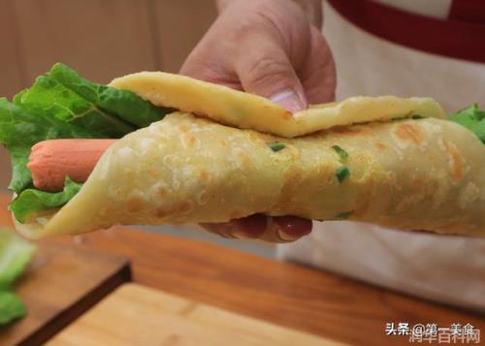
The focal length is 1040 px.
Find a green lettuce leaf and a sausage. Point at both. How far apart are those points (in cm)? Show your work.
Green lettuce leaf: at (110, 98), depth ≈ 47.3 cm
Sausage: at (64, 161), depth ≈ 45.7 cm
Offset in the image plane ≈ 3.4 cm
Depth offset = 47.3 - 45.7 = 1.6 cm
Distance = sqrt(offset in the image plane^2 + depth offset^2) = sqrt(3.4^2 + 1.6^2) = 3.8 cm
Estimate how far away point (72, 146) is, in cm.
45.9
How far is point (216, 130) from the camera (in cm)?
48.4
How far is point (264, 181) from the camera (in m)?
0.48
